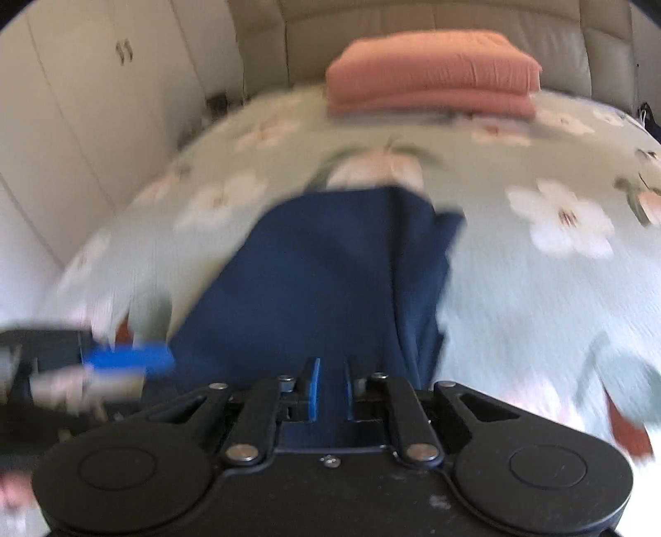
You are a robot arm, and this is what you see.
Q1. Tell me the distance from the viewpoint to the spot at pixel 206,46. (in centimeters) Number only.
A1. 128.3

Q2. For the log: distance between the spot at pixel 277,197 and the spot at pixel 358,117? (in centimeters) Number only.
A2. 41.0

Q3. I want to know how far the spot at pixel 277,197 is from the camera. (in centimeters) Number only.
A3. 53.8

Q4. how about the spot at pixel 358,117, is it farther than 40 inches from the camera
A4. no

